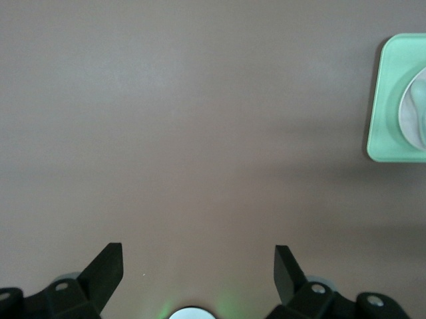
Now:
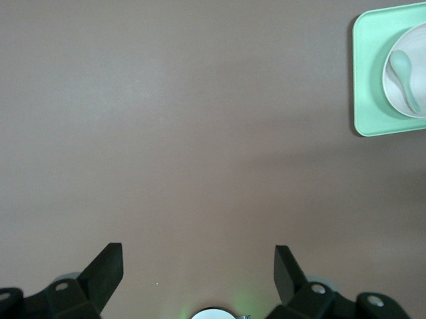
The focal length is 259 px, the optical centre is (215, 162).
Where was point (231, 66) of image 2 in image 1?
[252, 69]
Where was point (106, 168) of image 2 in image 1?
[110, 153]
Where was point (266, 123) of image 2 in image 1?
[278, 133]
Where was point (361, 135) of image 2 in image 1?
[371, 159]
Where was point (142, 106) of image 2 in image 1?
[156, 96]
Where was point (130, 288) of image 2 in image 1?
hidden
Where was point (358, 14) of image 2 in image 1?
[390, 36]
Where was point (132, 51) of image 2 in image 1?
[154, 39]
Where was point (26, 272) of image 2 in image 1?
[15, 243]
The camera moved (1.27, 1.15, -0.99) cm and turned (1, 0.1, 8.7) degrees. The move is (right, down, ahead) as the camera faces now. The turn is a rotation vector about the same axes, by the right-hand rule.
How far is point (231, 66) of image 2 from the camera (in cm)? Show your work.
In image 1: (252, 69)
Lens distortion: small
With the camera's turn undone = (252, 69) rotated by (-1, -0.1, -8.7) degrees = (237, 70)
Shift in x = 237 - 231 = 6 px, too small to triangulate
Depth ≈ 56.2 cm
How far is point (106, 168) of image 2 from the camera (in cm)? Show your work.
In image 1: (110, 153)
Lens distortion: small
With the camera's turn undone = (110, 153) rotated by (-1, -0.1, -8.7) degrees = (110, 174)
Shift in y = 174 - 168 = 6 px, too small to triangulate
Depth ≈ 60.9 cm
